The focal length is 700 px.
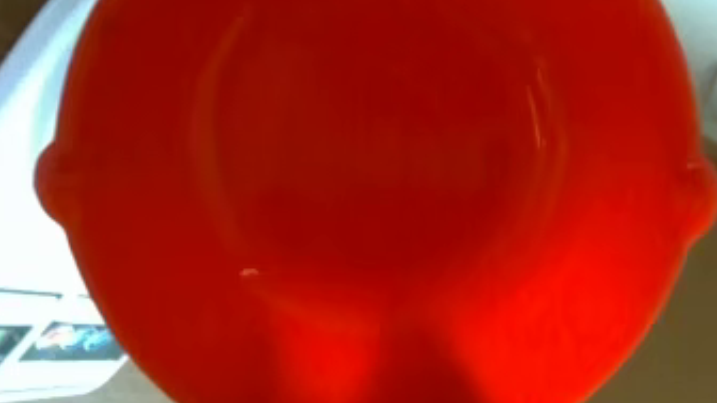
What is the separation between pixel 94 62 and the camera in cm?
8.0

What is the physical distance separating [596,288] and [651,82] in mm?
26

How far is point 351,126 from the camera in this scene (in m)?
0.089

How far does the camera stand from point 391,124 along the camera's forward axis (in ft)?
0.290

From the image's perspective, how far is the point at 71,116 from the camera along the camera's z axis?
8.0 centimetres

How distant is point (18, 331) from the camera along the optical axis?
0.882 feet

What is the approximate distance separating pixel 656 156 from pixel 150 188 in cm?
6.1

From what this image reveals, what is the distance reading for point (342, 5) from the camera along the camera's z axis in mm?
85

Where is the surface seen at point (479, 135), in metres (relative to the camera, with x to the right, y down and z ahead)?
(0.015, -0.008, 0.088)

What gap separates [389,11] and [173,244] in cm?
3.9

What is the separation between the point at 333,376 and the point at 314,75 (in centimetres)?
3.7

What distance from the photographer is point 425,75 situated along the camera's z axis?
87 millimetres

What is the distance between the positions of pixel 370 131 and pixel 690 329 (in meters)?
0.923

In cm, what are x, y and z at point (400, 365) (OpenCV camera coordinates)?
(0.5, 2.0, 8.5)

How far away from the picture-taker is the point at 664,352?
884 mm

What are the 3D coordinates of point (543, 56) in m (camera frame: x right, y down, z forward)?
(0.023, -0.018, 0.085)

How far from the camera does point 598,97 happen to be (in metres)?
0.084
